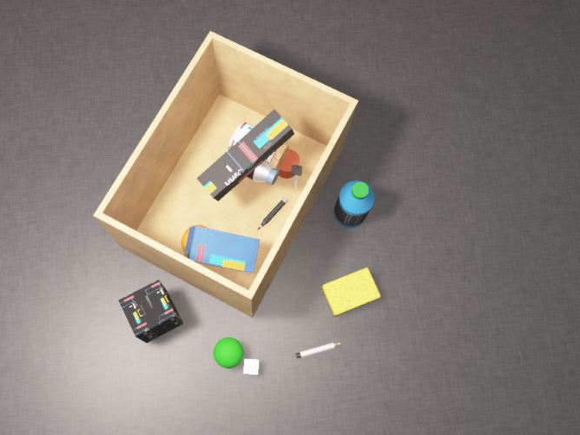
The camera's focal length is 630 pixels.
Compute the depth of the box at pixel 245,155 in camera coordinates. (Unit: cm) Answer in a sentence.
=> The box at pixel 245,155 sits about 113 cm away.
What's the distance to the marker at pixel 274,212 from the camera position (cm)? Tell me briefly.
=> Roughly 128 cm.
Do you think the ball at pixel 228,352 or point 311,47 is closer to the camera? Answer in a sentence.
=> The ball at pixel 228,352 is in front.
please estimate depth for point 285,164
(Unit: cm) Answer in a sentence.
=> It's roughly 128 cm from the lens.
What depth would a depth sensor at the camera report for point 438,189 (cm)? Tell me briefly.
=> 132 cm from the camera.
